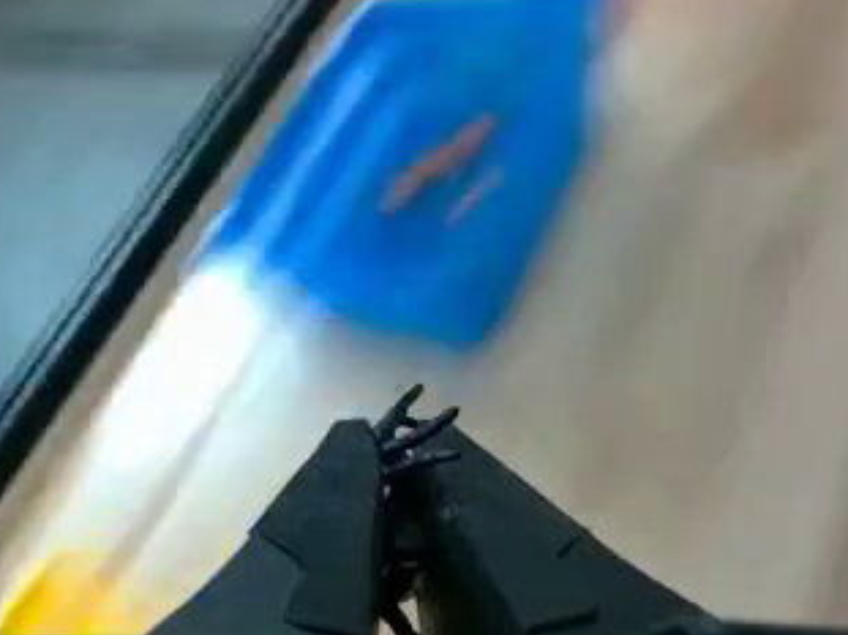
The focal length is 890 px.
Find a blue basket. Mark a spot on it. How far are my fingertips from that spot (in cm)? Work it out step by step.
Where the fingertips would meet: pixel (395, 469), depth: about 11.0 cm
Blue basket: pixel (462, 53), depth: about 38.6 cm
Forward = object depth - fingertip depth = 38.6 - 11.0 = 27.6 cm
Right of the fingertips: about 5.5 cm
Down from the fingertips: about -13.3 cm
Distance = sqrt(forward^2 + right^2 + down^2) = sqrt(27.6^2 + 5.5^2 + (-13.3)^2) = 31.1 cm
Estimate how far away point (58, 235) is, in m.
2.190
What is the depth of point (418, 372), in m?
0.340
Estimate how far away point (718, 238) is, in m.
0.311
